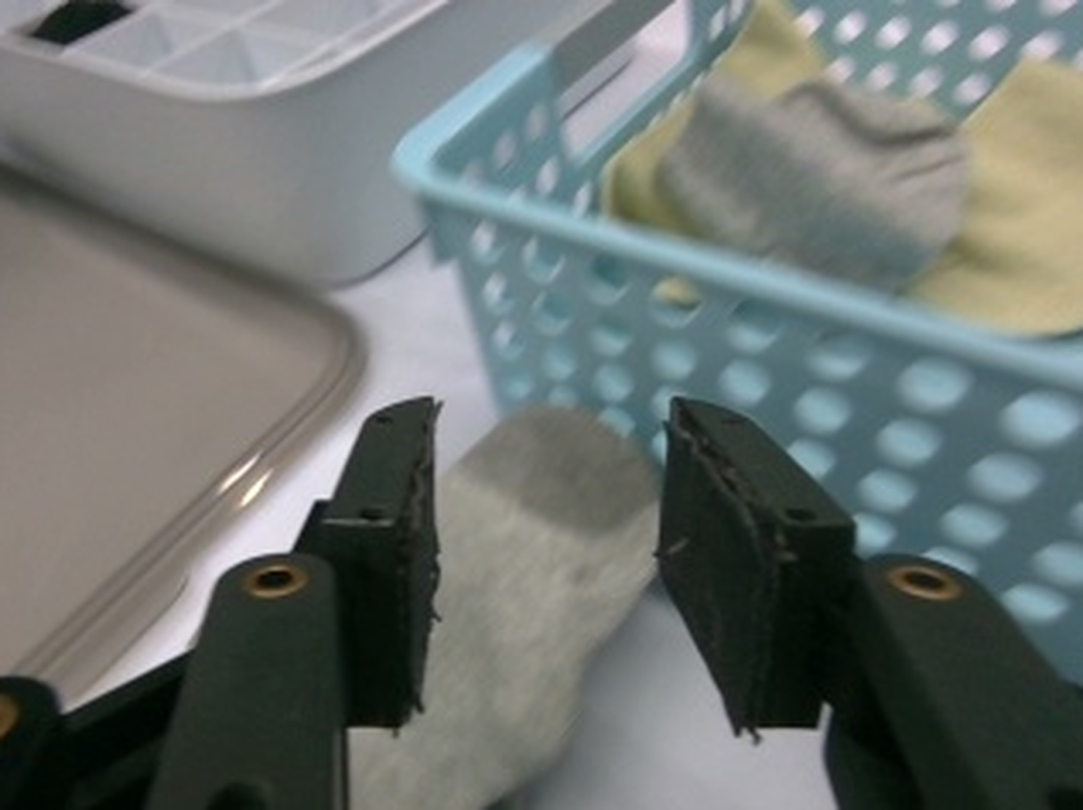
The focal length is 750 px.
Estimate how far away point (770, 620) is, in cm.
7.3
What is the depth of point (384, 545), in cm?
7.3
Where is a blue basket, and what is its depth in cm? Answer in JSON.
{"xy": [1009, 452], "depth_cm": 11.7}
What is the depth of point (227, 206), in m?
0.258
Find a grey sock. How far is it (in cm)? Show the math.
Pixel: (811, 179)
Edge pixels: (680, 136), (960, 213)
Size in pixels = √((960 - 680)² + (213 - 136)²) = 290 px
Physical size ≈ 7.7 cm
Depth = focal length × physical size / size in pixels = 750 × 7.7 / 290 = 19.9 cm
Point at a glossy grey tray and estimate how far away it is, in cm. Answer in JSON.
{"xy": [49, 387], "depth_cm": 25.7}
